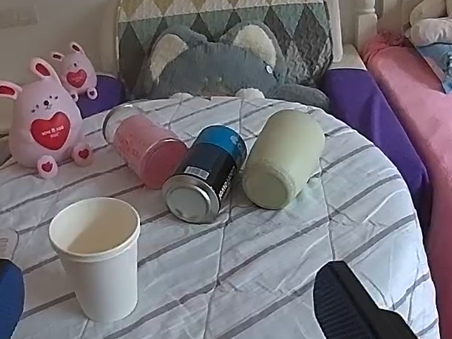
Q: If this photo were printed across a two-page spread, which page would the pink jar at (x=148, y=147) be on, right or left?
A: Left
Q: If the blue tin can at (x=196, y=189) is dragged toward the pink plush rabbit at (x=46, y=115), which side of the blue tin can at (x=196, y=189) trails, right or left?
A: Right
Q: Which object has less sideways clearance from the picture's right border, the pink plush rabbit at (x=46, y=115) or the blue tin can at (x=196, y=189)?
A: The blue tin can
Q: If a level laser beam moves upward across the image from its bottom, which of the blue tin can at (x=196, y=189) or the pink plush rabbit at (x=46, y=115) does it cross first?
A: The blue tin can
Q: Sorting the pink plush rabbit at (x=46, y=115) and the blue tin can at (x=196, y=189) by pixel row counted from the top, largest first, which ends up first in the list: the pink plush rabbit at (x=46, y=115) or the blue tin can at (x=196, y=189)?
A: The blue tin can
